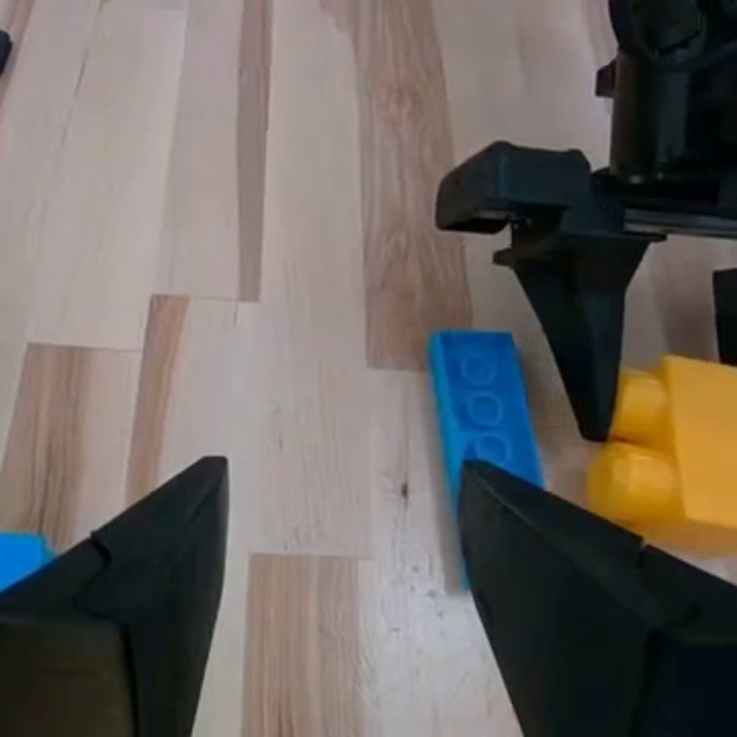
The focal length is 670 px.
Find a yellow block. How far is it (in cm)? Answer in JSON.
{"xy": [684, 480], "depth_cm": 22.4}
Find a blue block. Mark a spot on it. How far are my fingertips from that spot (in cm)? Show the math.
Where the fingertips would meet: pixel (347, 483), depth ~ 10.9 cm
Blue block: pixel (484, 422), depth ~ 24.7 cm
Ahead = object depth - fingertip depth = 24.7 - 10.9 = 13.8 cm
Right of the fingertips ~ 6.4 cm
Down from the fingertips ~ 0.1 cm
Straight-line distance = sqrt(ahead**2 + right**2 + down**2) = sqrt(13.8**2 + 6.4**2 + 0.1**2) = 15.2 cm
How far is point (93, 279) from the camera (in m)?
0.27
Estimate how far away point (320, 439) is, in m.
0.25
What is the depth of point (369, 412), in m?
0.26
